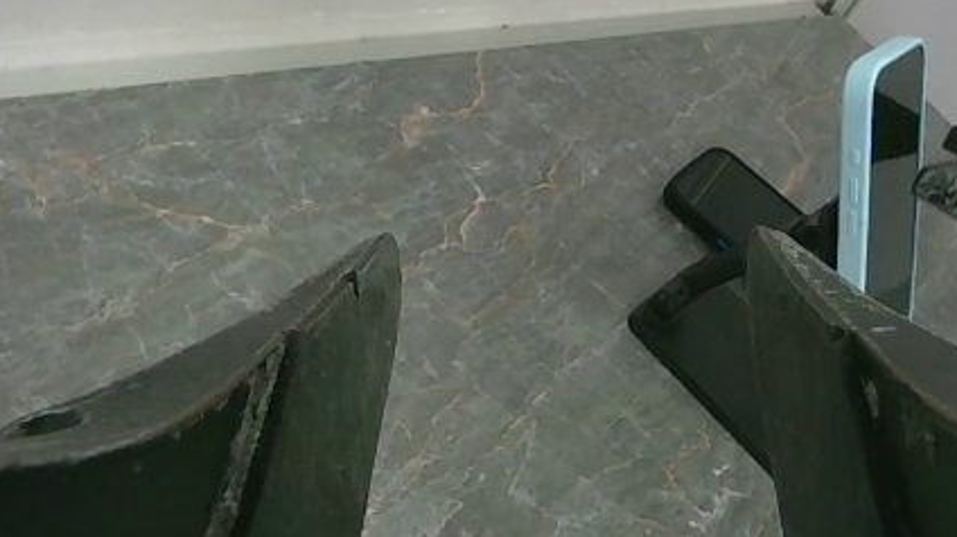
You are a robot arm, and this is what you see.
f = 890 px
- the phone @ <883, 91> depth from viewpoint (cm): 33.9
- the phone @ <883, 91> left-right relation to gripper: right
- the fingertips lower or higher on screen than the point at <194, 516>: higher
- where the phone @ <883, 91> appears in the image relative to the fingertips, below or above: above
